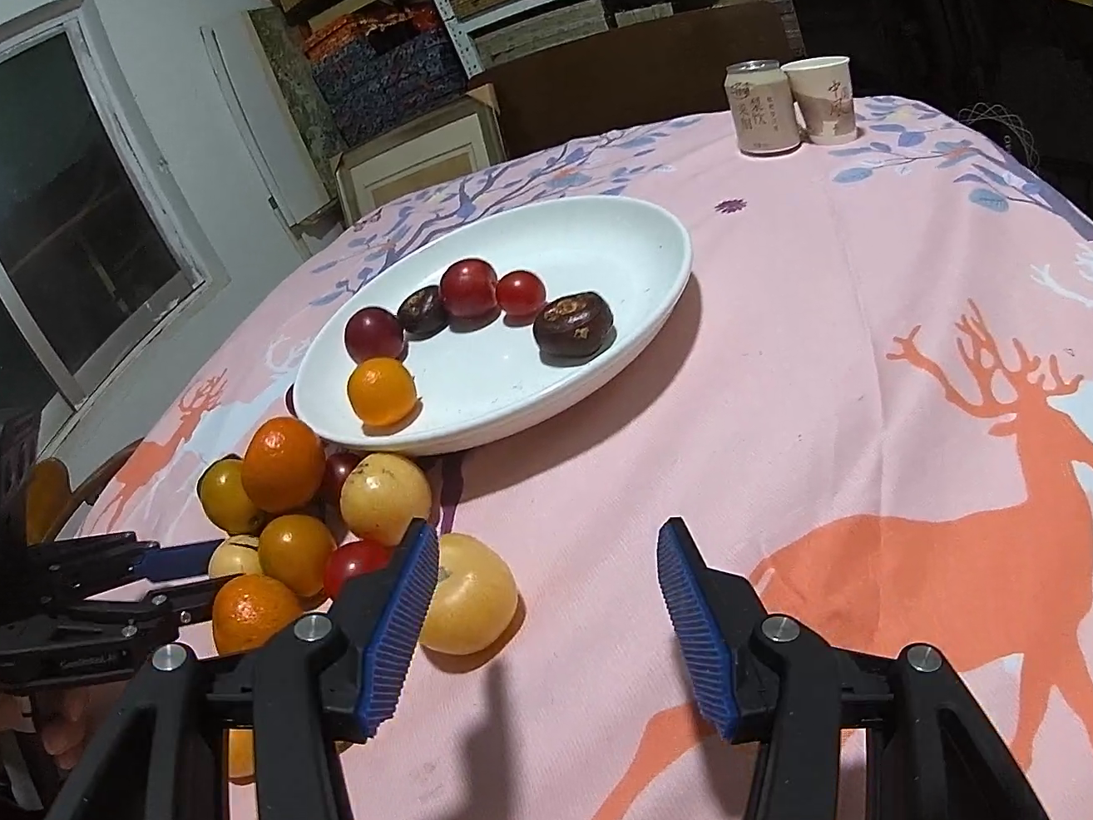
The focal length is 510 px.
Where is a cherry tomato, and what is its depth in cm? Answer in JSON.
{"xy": [470, 282], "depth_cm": 30.9}
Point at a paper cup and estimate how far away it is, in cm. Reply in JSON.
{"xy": [821, 83], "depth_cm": 36.0}
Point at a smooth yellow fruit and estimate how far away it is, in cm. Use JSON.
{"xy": [474, 601], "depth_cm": 15.1}
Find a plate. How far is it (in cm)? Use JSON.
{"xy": [484, 383], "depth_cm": 27.4}
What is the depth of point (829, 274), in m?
0.251
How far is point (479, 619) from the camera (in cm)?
15.0
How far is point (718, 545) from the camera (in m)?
0.160
